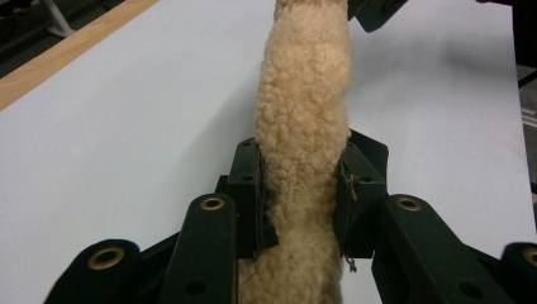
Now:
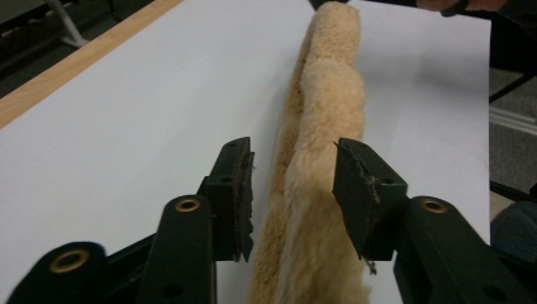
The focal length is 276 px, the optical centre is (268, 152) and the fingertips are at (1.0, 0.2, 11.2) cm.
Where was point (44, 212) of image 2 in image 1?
[41, 212]
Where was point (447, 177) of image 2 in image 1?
[482, 172]
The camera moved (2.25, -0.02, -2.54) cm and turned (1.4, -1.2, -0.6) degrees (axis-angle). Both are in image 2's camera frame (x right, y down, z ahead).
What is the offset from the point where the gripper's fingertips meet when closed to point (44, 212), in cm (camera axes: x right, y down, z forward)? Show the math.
Match in image 1: (41, 212)
Lens distortion: small
Corrected for the turn = (41, 212) rotated by (-1.4, 1.2, 0.6) degrees = (49, 216)
Parallax in x = 49 - 44 = 5 px, too small to triangulate
Depth by eye: about 24.9 cm
Right of the camera: about -20.4 cm
Down from the camera: about 5.5 cm
From the fingertips = (right, down, depth) - fingertips = (-20.4, 5.5, 24.9) - (1.0, 0.2, 11.2) = (-21.4, 5.3, 13.7) cm
Is that point where the fingertips would close? no
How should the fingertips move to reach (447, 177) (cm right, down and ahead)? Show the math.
Match in image 1: (482, 172)
Lens distortion: small
Corrected for the turn = (482, 172) rotated by (-1.4, 1.2, 0.6) degrees = (492, 182)
Parallax in x = 492 - 447 = 45 px
Pixels from centre = 492 - 268 = 224 px
Depth = (focal length * move right - pixels from centre * move ahead) / parallax = (276 * 2.25 - 224 * (-2.54)) / 45 = (621 - (-568.96)) / 45 = 1189.96 / 45 = 26.4 cm
Right of the camera: about 17.3 cm
Down from the camera: about 2.5 cm
From the fingertips = (right, down, depth) - fingertips = (17.3, 2.5, 26.4) - (1.0, 0.2, 11.2) = (16.3, 2.3, 15.2) cm
Is that point where the fingertips would close? no
